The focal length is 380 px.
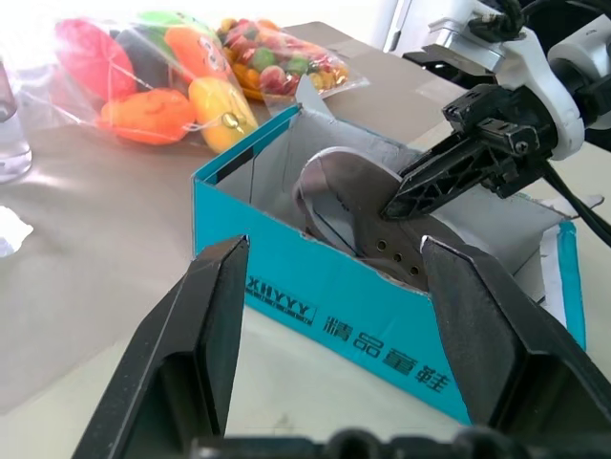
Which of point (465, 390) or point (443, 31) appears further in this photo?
point (443, 31)

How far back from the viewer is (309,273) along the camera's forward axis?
0.204 m

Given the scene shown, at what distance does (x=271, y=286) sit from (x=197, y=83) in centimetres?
20.2

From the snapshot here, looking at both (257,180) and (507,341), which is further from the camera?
(257,180)

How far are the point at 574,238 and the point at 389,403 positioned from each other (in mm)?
152

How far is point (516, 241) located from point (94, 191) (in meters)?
0.326

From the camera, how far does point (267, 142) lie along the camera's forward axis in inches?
10.55

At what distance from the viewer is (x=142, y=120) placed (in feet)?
1.042

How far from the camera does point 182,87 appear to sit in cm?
32.2

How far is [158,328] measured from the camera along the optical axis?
0.064 metres

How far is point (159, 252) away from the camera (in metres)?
0.271

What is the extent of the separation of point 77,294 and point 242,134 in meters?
0.182

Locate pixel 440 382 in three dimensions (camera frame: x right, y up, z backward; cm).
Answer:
(7.5, -8.5, -20.7)

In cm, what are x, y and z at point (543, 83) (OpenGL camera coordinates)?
(11.8, 7.2, -18.2)

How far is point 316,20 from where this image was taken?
31.56 inches

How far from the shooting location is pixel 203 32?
1.118 feet

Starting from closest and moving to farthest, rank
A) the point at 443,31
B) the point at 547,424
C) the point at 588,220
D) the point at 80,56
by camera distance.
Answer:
the point at 547,424 < the point at 443,31 < the point at 588,220 < the point at 80,56

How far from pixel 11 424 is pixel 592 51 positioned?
0.345 meters

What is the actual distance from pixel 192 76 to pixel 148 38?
4.3 cm

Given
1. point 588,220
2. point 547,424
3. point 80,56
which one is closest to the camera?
point 547,424

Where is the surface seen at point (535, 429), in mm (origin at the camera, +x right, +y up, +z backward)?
(40, -35, -63)

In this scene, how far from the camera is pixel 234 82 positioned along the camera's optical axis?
35.7cm

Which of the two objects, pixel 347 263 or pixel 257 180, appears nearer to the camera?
pixel 347 263
